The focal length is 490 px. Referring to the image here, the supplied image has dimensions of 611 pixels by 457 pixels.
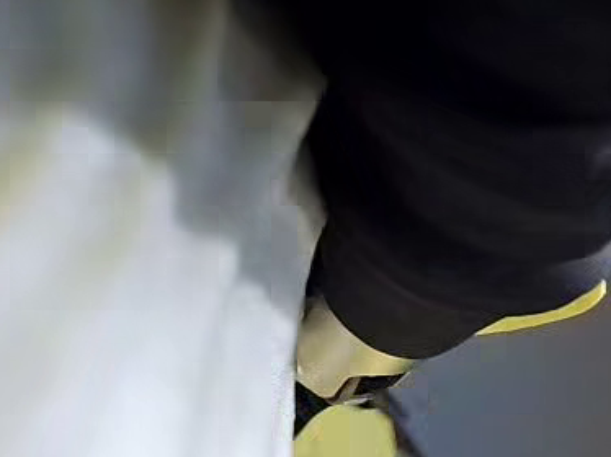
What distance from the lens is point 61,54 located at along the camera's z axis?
2.30 inches

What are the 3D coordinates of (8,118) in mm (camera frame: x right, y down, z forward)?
(-30, -11, 55)

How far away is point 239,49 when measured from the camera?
6.8cm

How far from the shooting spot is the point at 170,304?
6.5 cm

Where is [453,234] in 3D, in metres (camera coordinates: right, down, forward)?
(0.022, 0.001, 0.073)

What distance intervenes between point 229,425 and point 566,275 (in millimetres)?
55

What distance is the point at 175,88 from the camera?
0.066 meters

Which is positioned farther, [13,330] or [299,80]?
[299,80]

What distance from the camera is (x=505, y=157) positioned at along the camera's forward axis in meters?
0.061

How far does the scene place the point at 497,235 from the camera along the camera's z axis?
0.071 metres

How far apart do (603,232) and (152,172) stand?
0.059 metres

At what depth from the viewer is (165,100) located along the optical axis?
2.57 inches

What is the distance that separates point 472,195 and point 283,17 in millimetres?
34

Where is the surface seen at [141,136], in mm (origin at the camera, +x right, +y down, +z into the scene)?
(-20, -11, 64)

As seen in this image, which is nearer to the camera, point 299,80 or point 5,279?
point 5,279

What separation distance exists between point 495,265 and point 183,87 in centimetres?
5.1

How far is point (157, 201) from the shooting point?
66 millimetres

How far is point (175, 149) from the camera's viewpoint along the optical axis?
0.219 ft

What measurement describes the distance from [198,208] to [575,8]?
0.160 ft

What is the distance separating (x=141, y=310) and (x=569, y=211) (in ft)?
0.182
